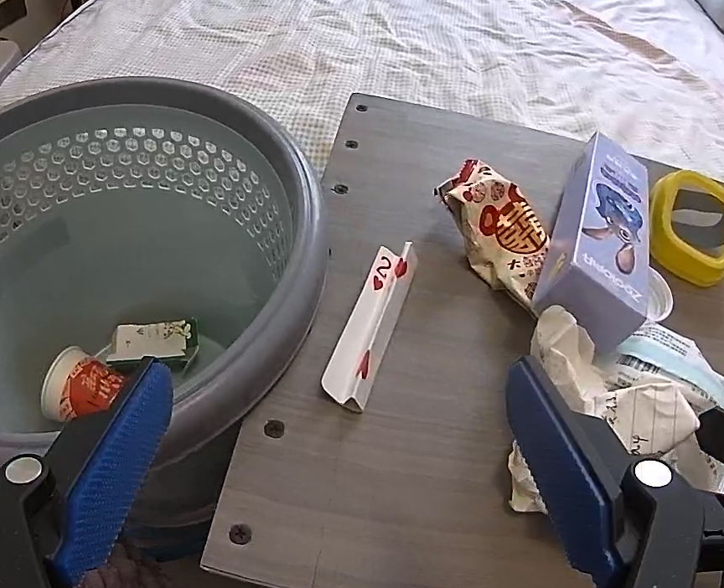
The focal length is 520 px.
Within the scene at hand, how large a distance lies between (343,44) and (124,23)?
1.021 feet

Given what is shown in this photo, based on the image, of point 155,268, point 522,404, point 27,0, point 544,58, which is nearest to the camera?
point 522,404

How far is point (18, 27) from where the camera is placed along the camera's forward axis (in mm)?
1244

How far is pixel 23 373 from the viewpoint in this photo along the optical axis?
1.147 ft

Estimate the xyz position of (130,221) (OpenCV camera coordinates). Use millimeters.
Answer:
(-184, -55, 379)

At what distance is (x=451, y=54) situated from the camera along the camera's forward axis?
1.958 ft

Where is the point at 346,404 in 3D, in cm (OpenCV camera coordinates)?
(-0.6, 4.7, 21.4)

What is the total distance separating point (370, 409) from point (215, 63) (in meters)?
0.48

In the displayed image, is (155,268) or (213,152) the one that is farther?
(155,268)

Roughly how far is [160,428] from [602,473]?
0.09 m

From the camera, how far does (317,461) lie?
201mm

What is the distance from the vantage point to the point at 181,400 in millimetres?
179

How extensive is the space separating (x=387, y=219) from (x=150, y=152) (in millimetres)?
185

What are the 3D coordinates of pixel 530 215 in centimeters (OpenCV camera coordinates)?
(8.8, -3.9, 25.7)

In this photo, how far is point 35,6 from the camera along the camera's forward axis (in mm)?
1274

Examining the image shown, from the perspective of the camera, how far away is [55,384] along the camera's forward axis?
36.5cm

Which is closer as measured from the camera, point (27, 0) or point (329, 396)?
point (329, 396)

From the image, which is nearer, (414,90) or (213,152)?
(213,152)

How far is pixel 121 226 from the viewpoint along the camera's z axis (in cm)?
37.9

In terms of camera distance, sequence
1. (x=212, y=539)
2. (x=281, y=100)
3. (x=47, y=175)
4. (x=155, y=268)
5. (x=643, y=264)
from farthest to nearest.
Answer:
(x=281, y=100) → (x=155, y=268) → (x=47, y=175) → (x=643, y=264) → (x=212, y=539)

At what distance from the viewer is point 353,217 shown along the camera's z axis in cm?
28.0

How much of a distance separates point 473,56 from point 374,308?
0.50 metres

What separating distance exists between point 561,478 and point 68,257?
0.40 meters
